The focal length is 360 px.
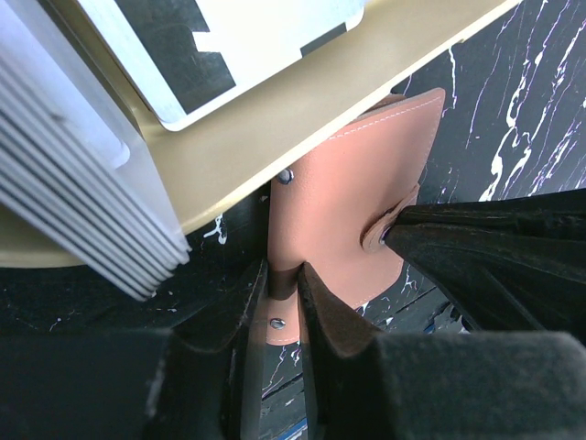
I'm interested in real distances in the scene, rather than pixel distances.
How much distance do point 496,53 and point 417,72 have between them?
0.205 feet

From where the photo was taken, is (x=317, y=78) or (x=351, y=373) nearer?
(x=351, y=373)

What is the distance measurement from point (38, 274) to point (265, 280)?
0.225ft

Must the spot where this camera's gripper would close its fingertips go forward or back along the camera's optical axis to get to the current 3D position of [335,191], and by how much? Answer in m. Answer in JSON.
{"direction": "back", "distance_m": 0.020}

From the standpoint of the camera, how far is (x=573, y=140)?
33.3 centimetres

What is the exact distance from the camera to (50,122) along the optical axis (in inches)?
1.22

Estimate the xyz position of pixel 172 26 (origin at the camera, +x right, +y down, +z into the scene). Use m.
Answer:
(-0.021, -0.037, 0.067)

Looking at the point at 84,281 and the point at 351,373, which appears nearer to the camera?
the point at 351,373

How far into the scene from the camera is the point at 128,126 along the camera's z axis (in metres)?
0.07

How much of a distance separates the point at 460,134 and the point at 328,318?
15.8 centimetres

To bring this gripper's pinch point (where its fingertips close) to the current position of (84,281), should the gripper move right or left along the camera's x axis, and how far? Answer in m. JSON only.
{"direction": "left", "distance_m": 0.058}

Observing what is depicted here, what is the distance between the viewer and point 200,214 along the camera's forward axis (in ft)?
0.21

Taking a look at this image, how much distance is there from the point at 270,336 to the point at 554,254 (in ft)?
0.37

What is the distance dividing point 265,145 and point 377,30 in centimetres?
4.6

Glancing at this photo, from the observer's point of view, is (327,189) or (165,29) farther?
(327,189)

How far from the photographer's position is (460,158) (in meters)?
0.21

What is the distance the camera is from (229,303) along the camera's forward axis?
0.10 m

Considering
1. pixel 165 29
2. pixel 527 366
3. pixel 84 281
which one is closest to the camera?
pixel 527 366

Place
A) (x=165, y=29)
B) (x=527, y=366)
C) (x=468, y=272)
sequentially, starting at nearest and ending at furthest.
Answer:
(x=527, y=366) → (x=165, y=29) → (x=468, y=272)

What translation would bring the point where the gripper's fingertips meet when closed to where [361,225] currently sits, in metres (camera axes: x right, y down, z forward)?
(0.034, -0.017, 0.004)

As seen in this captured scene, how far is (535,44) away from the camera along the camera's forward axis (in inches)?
7.77

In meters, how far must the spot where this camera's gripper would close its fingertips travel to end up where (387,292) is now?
0.12

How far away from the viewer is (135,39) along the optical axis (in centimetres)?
6.5

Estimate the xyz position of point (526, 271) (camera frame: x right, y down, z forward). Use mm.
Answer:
(79, 16, 118)

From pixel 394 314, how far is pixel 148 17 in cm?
26.2

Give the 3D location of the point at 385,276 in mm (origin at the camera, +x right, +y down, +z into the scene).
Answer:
(54, 30, 198)

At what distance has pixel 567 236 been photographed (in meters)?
0.12
